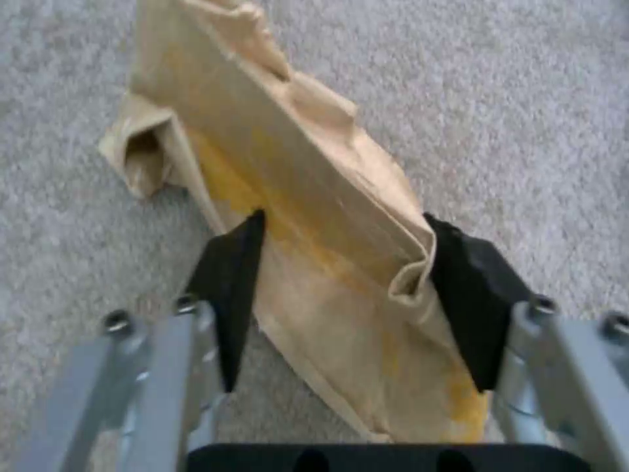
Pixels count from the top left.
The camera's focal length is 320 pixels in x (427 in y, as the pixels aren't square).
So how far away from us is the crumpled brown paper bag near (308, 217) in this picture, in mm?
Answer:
I'd say 124 mm.
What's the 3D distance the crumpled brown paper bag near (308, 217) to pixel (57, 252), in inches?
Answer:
Estimated: 3.7 in.
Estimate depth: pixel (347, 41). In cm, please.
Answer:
Pixel (347, 41) sits about 18.1 cm away.
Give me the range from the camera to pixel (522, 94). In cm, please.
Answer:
19.8 cm or so.
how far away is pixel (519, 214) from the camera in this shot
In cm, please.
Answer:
The camera is 16.9 cm from pixel (519, 214).
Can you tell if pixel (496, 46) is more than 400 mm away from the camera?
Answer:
No
